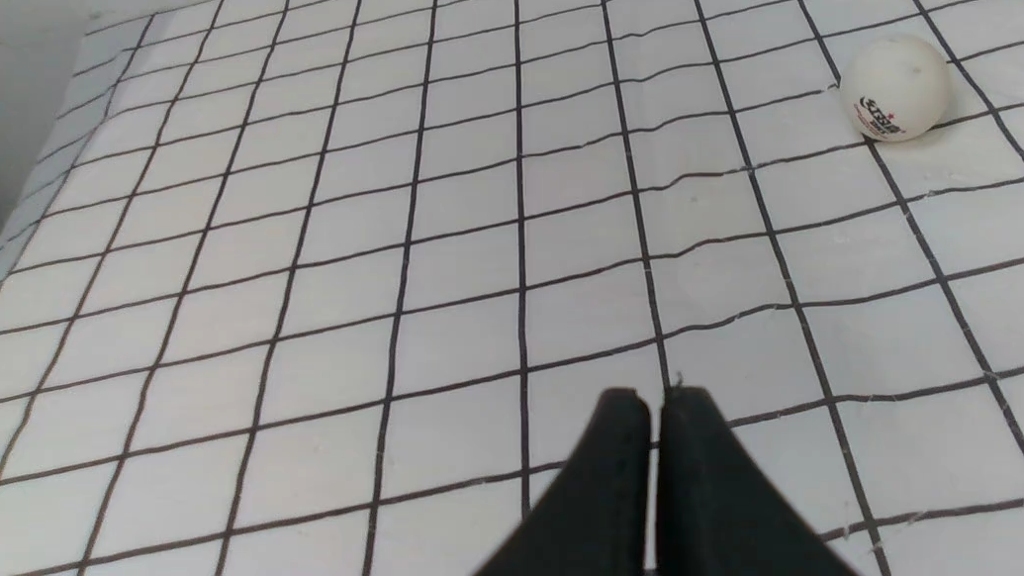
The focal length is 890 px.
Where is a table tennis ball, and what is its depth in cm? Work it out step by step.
Position in the image: (895, 79)
Edge pixels: (844, 106), (947, 72)
Size in pixels = √((947 − 844)² + (106 − 72)²) = 108 px
Real size ≈ 3.8 cm
Distance = focal length × real size / size in pixels = 890 × 3.8 / 108 = 31.3 cm
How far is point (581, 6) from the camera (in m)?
0.47
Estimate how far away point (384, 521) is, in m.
0.26
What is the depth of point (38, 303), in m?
0.37
